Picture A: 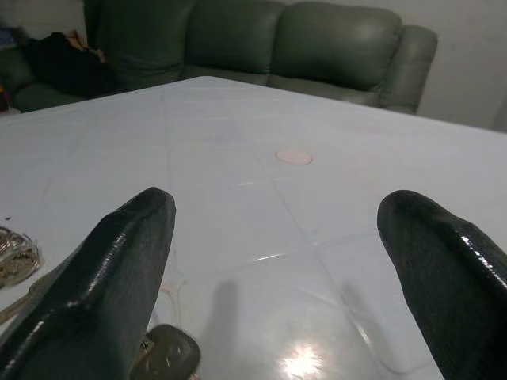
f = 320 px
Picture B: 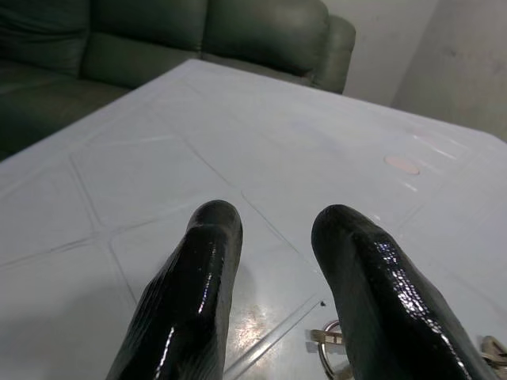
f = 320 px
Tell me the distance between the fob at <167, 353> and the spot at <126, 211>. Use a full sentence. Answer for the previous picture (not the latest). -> The distance separating the fob at <167, 353> and the spot at <126, 211> is roughly 11.3 centimetres.
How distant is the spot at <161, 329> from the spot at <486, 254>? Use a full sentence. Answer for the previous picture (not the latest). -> A straight line from the spot at <486, 254> to the spot at <161, 329> would be 16.0 centimetres long.
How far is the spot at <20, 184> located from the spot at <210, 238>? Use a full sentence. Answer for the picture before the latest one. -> In the real scene, the spot at <20, 184> and the spot at <210, 238> are separated by 18.9 centimetres, point to point.
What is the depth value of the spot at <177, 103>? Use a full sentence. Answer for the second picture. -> Along the camera's viewing axis, the spot at <177, 103> is 46.0 centimetres out.
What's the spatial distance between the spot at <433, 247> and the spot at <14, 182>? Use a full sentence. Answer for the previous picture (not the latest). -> The vector from the spot at <433, 247> to the spot at <14, 182> has a length of 34.3 centimetres.
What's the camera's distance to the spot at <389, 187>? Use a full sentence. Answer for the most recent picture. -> Measured from the camera, the spot at <389, 187> is 37.5 centimetres away.
